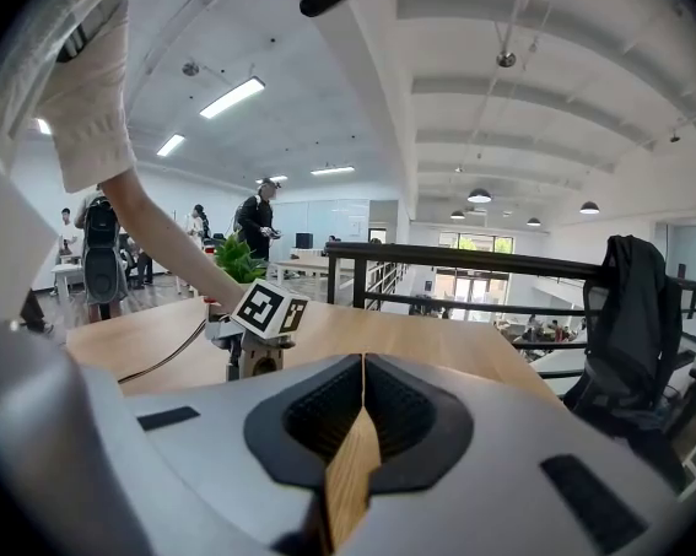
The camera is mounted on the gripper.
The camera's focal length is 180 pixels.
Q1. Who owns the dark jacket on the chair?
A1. The photo shows the jacket draped there, but I can't tell who owns it.

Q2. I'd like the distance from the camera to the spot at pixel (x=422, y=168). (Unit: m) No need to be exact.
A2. roughly 5.1 m

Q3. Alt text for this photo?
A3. A wide-angle gripper view of a bright white office, with an arm reaching toward a marker cube on a wooden table.

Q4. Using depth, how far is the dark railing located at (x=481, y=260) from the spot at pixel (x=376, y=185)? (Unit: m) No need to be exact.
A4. roughly 5.9 m

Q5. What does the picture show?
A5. A gripper faces a wooden table where a person's arm reaches toward a cube with black-and-white markers, with a railing, a chair and other people in a large white room beyond.

